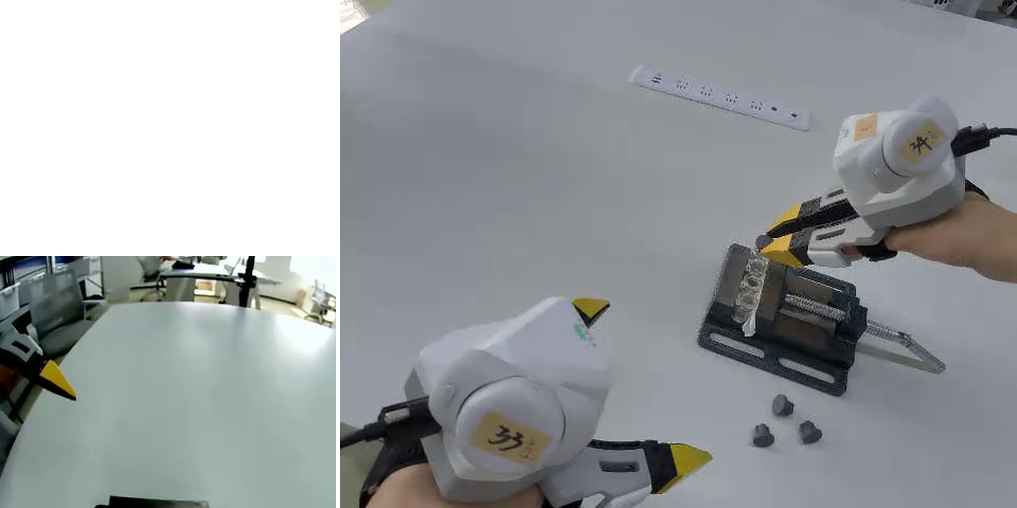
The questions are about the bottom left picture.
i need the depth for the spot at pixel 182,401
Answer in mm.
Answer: 295 mm or so.
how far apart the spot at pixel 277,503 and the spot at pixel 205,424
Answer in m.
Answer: Around 0.13 m, point to point.
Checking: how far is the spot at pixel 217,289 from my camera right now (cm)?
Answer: Somewhere near 376 cm.
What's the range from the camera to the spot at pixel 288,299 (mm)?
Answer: Approximately 4069 mm.
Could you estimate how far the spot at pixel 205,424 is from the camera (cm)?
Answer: Roughly 26 cm from the viewpoint.
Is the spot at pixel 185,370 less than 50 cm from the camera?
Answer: yes
